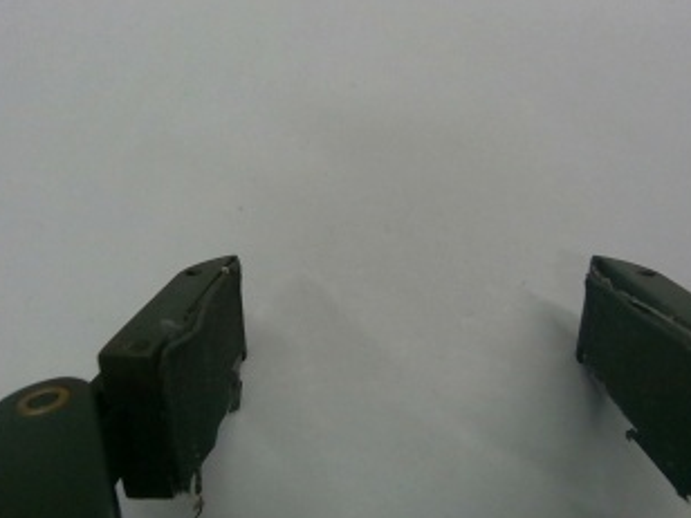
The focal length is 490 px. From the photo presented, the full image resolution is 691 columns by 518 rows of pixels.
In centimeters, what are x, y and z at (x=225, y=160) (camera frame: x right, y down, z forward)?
(-3.4, -2.8, 14.2)

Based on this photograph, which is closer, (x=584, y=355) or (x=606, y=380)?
(x=606, y=380)

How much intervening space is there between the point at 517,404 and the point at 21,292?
12.1 centimetres

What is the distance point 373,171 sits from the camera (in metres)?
0.139

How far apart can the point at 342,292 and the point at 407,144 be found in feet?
0.167

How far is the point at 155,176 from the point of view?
139mm

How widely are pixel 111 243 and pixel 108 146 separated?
0.033m

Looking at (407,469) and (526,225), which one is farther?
(526,225)

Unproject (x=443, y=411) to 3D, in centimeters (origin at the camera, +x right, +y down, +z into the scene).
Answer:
(2.2, 3.4, 10.7)

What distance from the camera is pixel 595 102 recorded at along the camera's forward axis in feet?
0.491

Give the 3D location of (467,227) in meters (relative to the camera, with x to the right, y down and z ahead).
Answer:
(0.033, -0.008, 0.129)

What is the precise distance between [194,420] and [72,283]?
0.236ft

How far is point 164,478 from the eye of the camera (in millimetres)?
66

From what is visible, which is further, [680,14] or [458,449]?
[680,14]

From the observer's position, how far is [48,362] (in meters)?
0.114

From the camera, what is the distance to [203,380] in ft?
0.246

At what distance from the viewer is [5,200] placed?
0.136 m

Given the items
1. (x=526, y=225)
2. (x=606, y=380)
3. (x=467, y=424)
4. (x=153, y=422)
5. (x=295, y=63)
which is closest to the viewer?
(x=153, y=422)

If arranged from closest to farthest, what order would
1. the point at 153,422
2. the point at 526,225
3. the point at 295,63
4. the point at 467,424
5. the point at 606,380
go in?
the point at 153,422 < the point at 606,380 < the point at 467,424 < the point at 526,225 < the point at 295,63

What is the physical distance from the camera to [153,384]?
0.062m

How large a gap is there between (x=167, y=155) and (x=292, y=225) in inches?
1.72

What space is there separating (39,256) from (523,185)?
13.0 centimetres

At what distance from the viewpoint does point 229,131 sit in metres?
0.147
